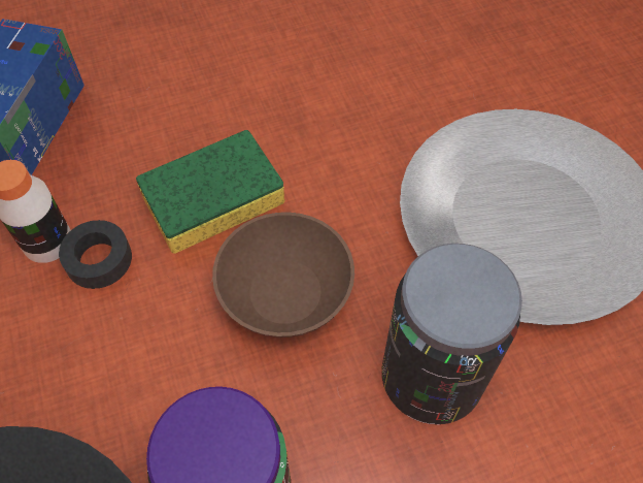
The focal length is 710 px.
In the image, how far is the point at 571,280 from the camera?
593 mm

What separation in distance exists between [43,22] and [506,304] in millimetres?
608

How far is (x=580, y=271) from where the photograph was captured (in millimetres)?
598

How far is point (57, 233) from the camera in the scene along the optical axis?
1.938 feet

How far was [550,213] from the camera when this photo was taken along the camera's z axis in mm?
631

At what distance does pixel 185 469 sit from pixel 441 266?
0.196m

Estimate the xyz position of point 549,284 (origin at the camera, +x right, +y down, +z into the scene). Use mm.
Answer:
(189, 36, 591)

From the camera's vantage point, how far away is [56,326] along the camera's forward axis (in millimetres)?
576

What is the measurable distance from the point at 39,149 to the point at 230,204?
20.6cm

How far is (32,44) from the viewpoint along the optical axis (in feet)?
2.115

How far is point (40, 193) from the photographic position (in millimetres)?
557

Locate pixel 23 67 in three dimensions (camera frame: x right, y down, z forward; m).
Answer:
(-0.269, -0.157, 0.629)

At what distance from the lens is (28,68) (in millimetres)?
628

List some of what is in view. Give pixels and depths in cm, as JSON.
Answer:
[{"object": "box", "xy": [10, 98], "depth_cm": 60.9}, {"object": "jar", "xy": [449, 331], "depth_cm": 42.0}, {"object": "sponge", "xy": [210, 190], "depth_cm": 61.1}, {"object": "plate", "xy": [539, 210], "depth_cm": 63.3}]
